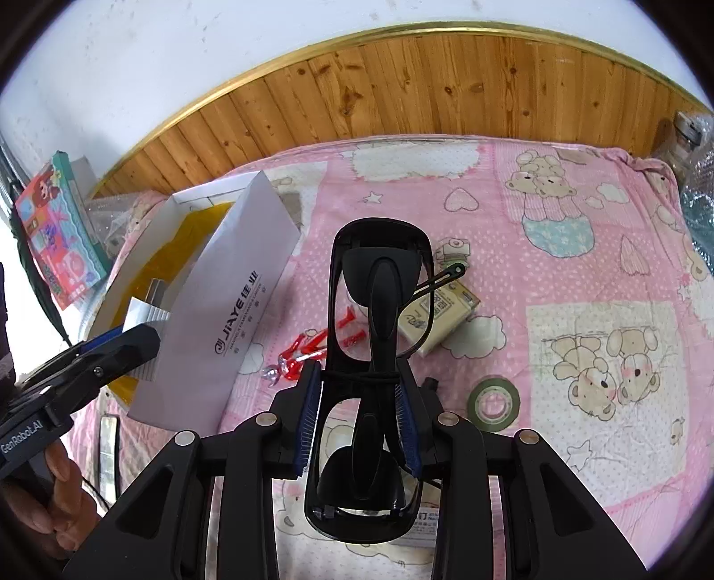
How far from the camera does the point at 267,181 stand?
0.310 m

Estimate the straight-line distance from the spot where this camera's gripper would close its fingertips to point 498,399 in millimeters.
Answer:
158

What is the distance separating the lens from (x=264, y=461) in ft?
0.212

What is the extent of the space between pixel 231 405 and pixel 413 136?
492mm

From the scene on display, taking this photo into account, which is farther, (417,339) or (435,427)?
(417,339)

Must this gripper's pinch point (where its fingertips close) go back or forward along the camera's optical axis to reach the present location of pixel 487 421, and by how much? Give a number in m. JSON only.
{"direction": "forward", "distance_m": 0.070}

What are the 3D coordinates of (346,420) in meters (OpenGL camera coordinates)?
(-0.007, -0.115, -0.238)

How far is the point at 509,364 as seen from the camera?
22.0cm

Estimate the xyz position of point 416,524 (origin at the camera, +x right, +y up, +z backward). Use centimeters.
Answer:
(4.9, -17.8, -15.6)

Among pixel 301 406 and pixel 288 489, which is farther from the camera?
pixel 288 489

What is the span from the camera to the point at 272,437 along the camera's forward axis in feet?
0.239

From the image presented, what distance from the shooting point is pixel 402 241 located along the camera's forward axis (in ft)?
0.416

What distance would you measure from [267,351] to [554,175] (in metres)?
0.485

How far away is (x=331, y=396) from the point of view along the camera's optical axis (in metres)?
0.116

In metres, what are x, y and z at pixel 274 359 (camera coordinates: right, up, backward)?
(-0.089, -0.072, -0.297)

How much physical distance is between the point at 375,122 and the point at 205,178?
1.546 feet

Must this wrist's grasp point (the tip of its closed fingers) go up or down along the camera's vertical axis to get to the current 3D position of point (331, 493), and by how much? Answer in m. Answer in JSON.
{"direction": "down", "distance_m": 0.042}

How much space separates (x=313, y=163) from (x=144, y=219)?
0.547m

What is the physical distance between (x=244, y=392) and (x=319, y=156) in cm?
41.7

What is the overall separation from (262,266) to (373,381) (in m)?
0.260

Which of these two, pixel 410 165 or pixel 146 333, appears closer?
pixel 146 333

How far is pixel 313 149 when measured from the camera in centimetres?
47.8

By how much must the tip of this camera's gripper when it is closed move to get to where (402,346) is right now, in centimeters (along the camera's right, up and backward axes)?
(4.7, -1.3, -13.5)

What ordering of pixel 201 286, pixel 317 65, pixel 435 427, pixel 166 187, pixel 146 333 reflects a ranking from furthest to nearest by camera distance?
pixel 166 187
pixel 317 65
pixel 201 286
pixel 146 333
pixel 435 427

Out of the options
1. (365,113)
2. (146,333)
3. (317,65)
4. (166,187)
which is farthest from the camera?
(166,187)

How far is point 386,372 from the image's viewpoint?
0.345 ft

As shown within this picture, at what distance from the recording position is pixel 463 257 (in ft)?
0.968
